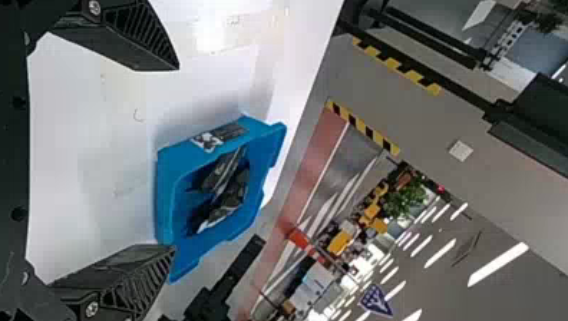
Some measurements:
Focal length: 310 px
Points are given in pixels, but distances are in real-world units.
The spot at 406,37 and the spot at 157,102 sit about 8.8 feet from each other.
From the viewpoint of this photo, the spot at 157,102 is 1.3 feet away.
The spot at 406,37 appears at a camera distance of 8.5 feet.
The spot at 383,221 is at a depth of 31.4 feet.
